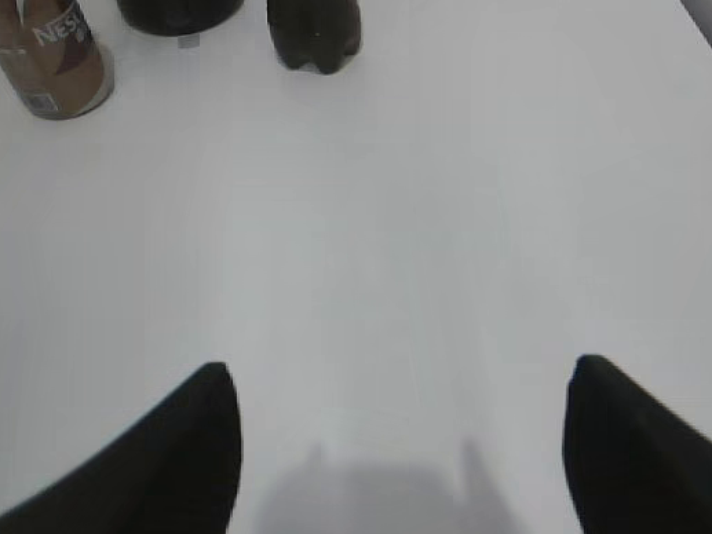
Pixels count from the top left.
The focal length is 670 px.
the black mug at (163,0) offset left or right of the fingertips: 15.0 centimeters left.
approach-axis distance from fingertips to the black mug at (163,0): 37.9 centimeters.
